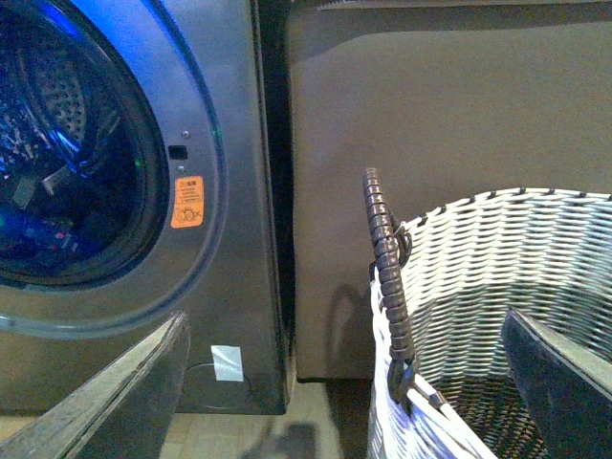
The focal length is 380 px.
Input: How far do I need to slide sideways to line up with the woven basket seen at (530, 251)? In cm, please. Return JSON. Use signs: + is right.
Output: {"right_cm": 24.9}
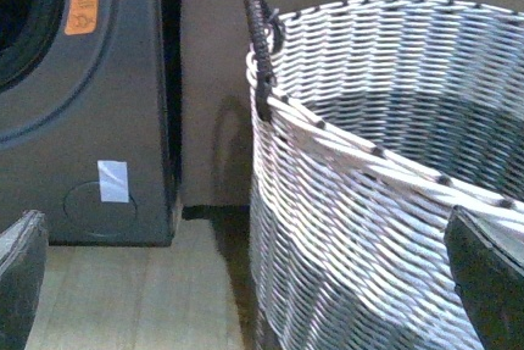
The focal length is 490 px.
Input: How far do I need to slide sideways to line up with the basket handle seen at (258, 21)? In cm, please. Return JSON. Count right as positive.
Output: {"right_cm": 4.4}
